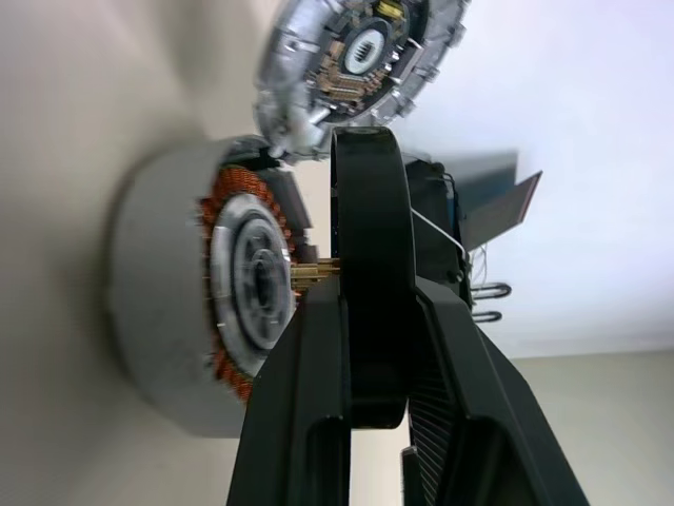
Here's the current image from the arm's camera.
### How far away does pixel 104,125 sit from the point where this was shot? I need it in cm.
10.3cm

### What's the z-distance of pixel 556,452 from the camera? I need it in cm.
5.8cm

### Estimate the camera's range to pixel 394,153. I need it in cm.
9.4cm

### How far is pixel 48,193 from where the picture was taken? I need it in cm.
8.6cm

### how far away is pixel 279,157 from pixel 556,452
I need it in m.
0.125m

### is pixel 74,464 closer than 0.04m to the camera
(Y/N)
N

